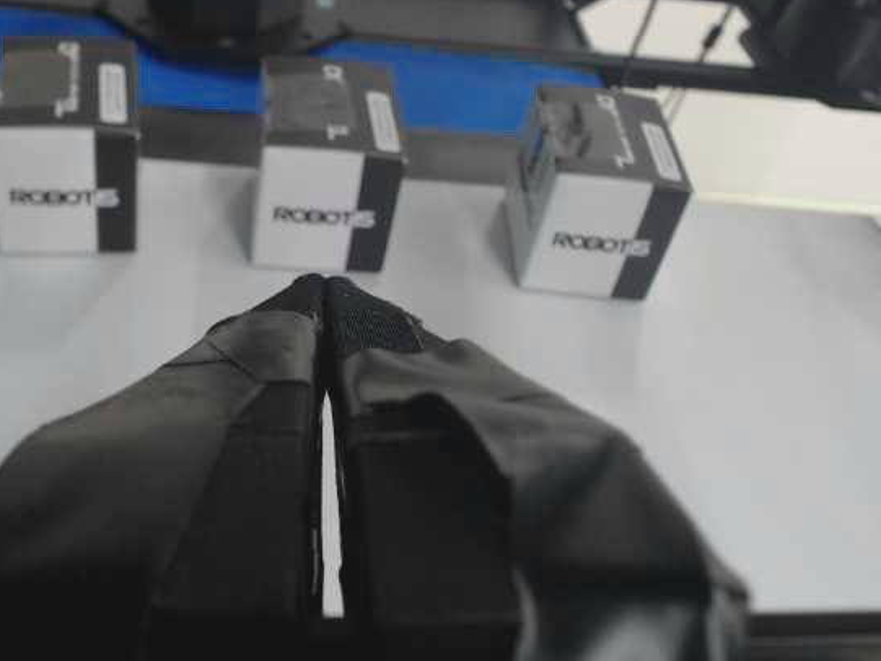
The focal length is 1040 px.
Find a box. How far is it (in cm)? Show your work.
Location: (64, 103)
Endpoints: (62, 38), (62, 251)
Span in the image = 251 - 38 = 213 px
Physical span ≈ 7.7 cm
Depth = focal length · physical span / span in the image = 1040 · 7.7 / 213 = 37.6 cm
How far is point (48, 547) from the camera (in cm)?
6.4
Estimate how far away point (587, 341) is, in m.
0.370
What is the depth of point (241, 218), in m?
0.398
